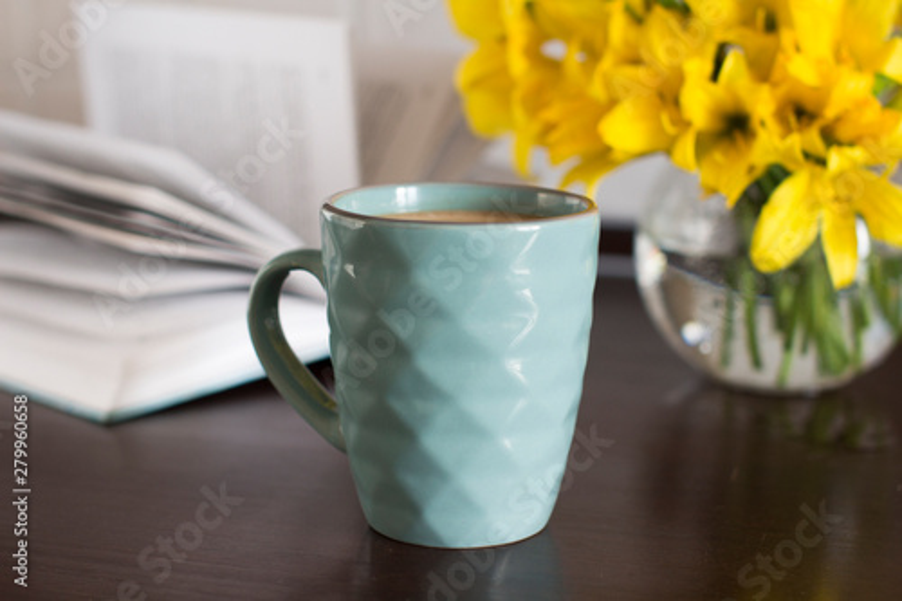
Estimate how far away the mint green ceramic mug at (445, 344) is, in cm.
40.6
